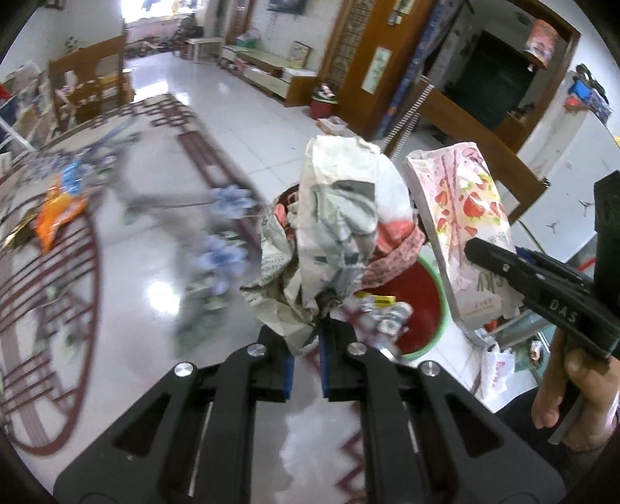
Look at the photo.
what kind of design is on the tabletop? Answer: it has blue flowers on branches along with dark reddish lattice lines.
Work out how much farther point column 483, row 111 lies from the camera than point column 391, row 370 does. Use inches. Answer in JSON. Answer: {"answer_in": 93.9}
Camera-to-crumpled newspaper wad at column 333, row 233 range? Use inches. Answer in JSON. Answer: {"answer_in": 2.9}
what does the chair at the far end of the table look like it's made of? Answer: wood
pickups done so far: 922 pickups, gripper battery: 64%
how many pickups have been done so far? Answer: 922 pickups have been done so far.
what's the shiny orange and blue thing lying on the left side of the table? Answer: it looks like a crumpled plastic snack wrapper.
